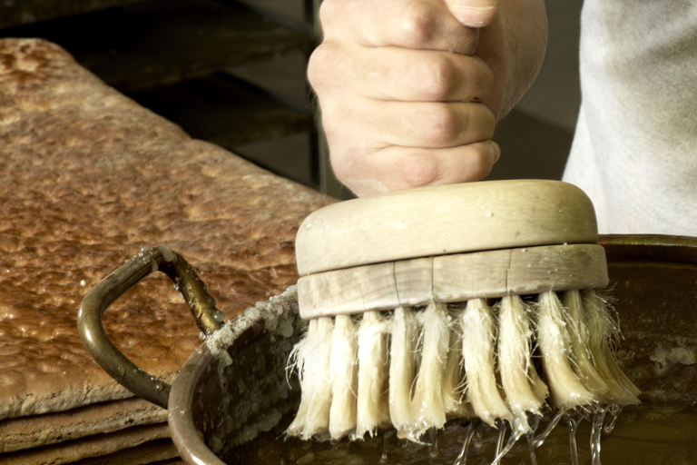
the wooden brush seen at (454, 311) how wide 5.4 inches
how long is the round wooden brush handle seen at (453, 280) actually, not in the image 5.4 inches
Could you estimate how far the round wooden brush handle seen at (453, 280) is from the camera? 19.9 inches
